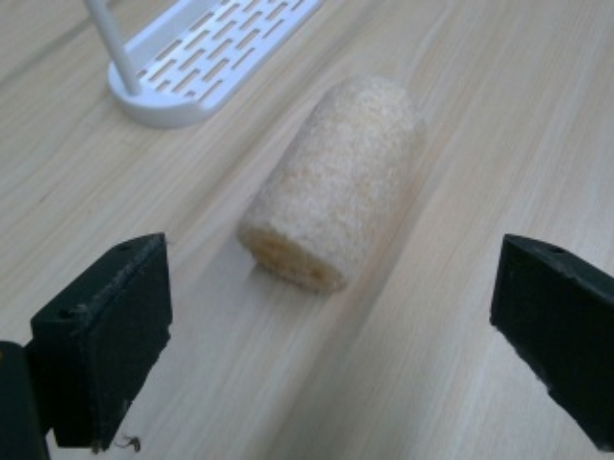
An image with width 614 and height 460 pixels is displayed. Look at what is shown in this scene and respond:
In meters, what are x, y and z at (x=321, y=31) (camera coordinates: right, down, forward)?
(0.009, -0.123, 0.258)

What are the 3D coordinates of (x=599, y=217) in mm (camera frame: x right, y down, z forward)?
(131, -6, 189)

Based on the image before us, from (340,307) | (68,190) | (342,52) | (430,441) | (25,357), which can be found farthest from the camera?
(342,52)

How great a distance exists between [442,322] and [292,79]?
0.507 feet

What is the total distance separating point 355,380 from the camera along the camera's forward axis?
15.6 centimetres

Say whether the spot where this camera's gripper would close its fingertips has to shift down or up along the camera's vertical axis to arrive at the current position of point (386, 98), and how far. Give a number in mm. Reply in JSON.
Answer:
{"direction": "up", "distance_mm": 58}

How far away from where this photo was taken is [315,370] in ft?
0.52

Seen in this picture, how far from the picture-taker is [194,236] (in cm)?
18.7

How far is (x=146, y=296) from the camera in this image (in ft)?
0.27

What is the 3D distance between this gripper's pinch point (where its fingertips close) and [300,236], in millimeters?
24

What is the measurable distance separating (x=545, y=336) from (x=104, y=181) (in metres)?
0.20

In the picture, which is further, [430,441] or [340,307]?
[340,307]

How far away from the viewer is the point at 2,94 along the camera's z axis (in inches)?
9.27

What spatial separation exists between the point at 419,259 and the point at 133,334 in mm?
132

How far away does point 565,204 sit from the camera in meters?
0.19

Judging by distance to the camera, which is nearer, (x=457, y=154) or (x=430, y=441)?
(x=430, y=441)

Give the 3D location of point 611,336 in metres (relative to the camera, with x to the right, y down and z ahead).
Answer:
(0.048, 0.017, 0.067)

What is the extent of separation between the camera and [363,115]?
0.16 meters

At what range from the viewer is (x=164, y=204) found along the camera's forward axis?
197mm

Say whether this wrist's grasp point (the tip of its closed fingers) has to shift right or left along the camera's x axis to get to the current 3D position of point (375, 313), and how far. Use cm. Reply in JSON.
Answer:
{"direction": "right", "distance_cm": 2.1}

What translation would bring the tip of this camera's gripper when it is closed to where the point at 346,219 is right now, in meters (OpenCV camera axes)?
(0.007, -0.011, 0.029)

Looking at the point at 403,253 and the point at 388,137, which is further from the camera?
the point at 403,253

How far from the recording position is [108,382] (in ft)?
0.22

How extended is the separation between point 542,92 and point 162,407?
242 mm

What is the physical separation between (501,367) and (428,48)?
0.18 m

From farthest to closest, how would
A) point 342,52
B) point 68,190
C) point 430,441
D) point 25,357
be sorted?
point 342,52
point 68,190
point 430,441
point 25,357

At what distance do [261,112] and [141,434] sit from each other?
0.16 m
